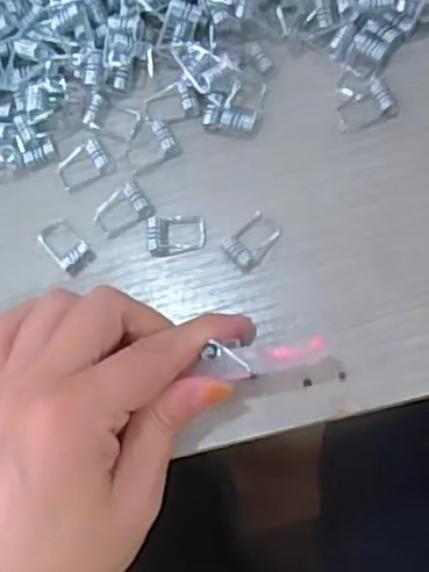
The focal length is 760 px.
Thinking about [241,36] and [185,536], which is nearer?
[241,36]

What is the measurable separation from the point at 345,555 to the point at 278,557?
48 millimetres

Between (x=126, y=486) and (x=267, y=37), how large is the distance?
0.191 m

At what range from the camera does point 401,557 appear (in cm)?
51.5

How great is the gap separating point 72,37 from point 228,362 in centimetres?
15.1

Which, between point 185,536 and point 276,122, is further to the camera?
point 185,536

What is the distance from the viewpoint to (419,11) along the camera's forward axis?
0.305 m

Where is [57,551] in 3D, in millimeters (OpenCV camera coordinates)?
(-51, 87, 239)

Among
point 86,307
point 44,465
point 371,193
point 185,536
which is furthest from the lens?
point 185,536

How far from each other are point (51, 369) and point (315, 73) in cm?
15.9

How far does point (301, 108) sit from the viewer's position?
0.314 meters

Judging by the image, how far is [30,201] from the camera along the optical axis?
0.321 metres

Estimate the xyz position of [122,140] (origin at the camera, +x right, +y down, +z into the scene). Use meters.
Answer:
(-0.038, -0.060, 0.320)

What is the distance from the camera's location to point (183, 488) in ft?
1.744

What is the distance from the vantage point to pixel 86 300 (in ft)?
0.903

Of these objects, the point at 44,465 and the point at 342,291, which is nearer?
the point at 44,465

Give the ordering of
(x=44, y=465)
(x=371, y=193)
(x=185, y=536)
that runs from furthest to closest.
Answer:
(x=185, y=536), (x=371, y=193), (x=44, y=465)

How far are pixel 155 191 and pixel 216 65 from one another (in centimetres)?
5.4

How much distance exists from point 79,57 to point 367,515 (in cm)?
36.9

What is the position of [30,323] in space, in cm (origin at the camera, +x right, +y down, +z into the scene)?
(-6.8, 1.4, 27.8)

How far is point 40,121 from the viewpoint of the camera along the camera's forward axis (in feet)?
1.057

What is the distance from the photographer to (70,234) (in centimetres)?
31.3

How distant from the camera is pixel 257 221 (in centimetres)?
30.8
